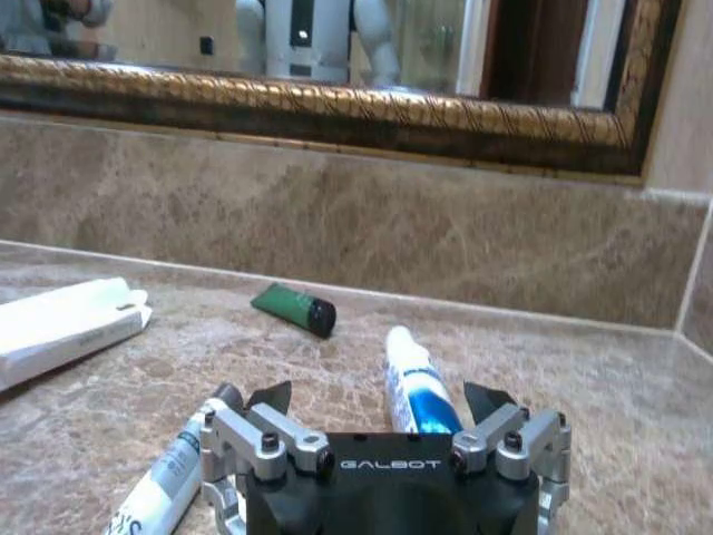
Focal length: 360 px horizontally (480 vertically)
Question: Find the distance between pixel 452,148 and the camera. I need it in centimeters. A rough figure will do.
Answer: 41 cm

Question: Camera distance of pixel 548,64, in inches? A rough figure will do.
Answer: 47 in

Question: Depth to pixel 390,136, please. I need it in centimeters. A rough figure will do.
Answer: 41 cm

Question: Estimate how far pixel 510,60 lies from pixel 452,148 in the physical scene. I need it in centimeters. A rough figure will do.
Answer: 123 cm

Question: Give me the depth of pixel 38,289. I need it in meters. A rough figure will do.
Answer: 0.39 m

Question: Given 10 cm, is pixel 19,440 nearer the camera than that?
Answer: no

